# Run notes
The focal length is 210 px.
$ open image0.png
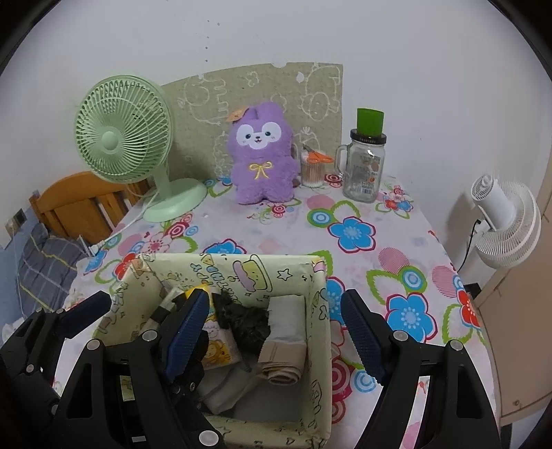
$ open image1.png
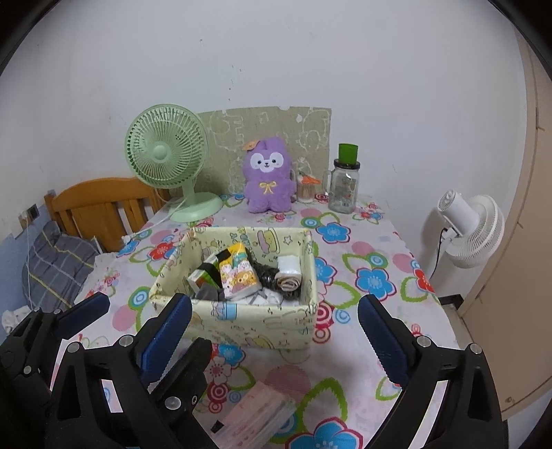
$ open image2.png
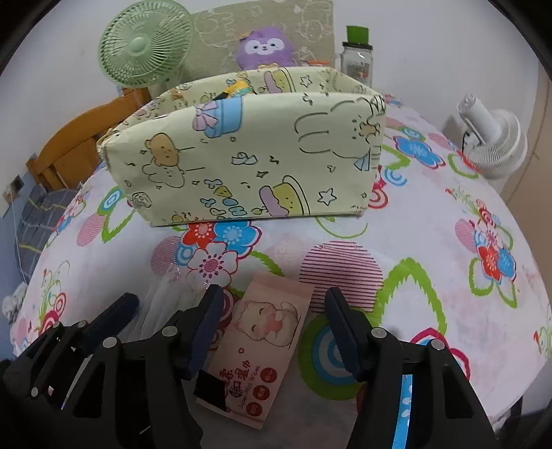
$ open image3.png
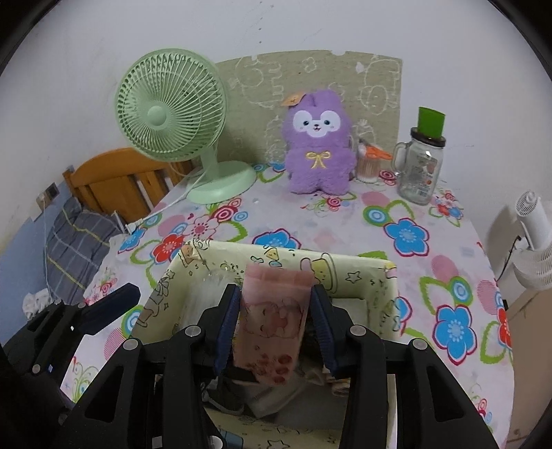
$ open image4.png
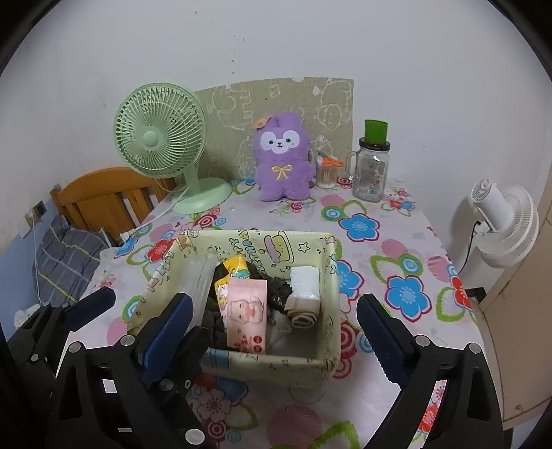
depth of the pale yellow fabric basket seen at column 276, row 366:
13.2 cm
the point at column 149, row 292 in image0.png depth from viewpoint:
20.3 cm
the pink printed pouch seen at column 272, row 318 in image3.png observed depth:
11.2 cm
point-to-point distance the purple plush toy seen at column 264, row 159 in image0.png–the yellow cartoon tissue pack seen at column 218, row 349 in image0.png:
33.4 cm
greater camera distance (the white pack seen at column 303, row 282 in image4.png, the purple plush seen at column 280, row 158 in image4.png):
the purple plush
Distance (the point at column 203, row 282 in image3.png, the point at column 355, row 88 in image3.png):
45.8 cm
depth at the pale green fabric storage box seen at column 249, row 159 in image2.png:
12.0 cm
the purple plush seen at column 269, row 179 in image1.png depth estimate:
54.2 cm
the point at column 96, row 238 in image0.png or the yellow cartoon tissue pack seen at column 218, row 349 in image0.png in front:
the yellow cartoon tissue pack seen at column 218, row 349 in image0.png
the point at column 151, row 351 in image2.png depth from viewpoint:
6.1 cm
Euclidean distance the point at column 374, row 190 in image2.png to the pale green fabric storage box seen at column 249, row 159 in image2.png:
12.6 cm
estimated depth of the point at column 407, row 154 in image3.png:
31.6 cm
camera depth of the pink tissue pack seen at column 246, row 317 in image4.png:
19.3 cm
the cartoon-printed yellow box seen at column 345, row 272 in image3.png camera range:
16.7 cm
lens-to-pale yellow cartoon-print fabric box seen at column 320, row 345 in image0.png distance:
12.5 cm
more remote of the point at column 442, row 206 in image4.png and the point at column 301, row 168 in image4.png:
the point at column 442, row 206 in image4.png
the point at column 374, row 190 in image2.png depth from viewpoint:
18.2 cm
